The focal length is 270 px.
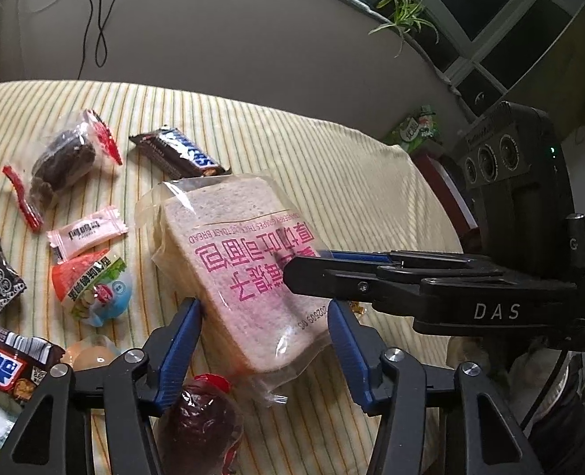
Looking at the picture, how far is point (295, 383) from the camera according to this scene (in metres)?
0.149

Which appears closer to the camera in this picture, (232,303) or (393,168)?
(232,303)

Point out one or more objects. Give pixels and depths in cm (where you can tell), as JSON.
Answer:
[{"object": "pink candy", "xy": [88, 233], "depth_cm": 12.1}, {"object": "clear wrapper", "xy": [201, 429]}, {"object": "brownie pack", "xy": [59, 164], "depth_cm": 11.0}]

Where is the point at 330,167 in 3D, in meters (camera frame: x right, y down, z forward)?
(0.042, -0.076, 0.289)

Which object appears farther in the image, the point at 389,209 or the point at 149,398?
the point at 389,209

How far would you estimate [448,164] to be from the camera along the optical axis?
0.962 meters

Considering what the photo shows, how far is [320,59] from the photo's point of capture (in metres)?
0.554

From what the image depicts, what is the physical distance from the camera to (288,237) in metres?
0.151

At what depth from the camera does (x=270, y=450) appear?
11.8cm

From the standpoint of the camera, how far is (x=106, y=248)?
128mm

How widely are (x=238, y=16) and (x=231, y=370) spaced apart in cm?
57.9

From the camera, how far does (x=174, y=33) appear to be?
14.94 inches

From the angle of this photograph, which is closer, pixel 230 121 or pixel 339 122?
pixel 230 121

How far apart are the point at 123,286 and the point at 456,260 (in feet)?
0.596

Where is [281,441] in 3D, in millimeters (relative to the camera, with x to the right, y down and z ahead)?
(-3, 117, 124)

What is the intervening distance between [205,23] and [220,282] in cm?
53.2

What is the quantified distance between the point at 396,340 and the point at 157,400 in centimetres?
20.2

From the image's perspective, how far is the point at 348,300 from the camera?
114mm
